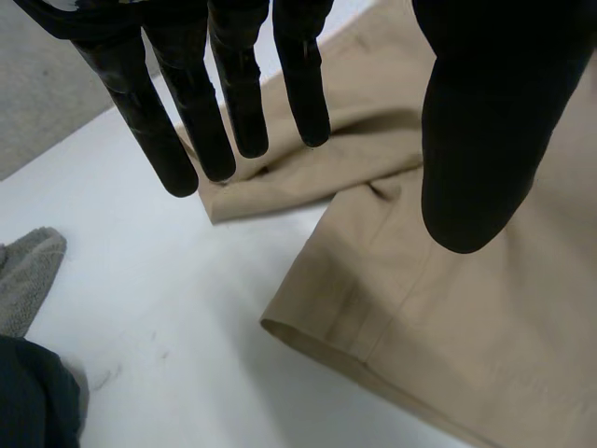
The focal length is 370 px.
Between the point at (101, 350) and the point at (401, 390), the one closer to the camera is the point at (401, 390).
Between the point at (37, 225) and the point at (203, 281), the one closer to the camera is the point at (203, 281).
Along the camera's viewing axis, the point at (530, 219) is 22.5 cm out.
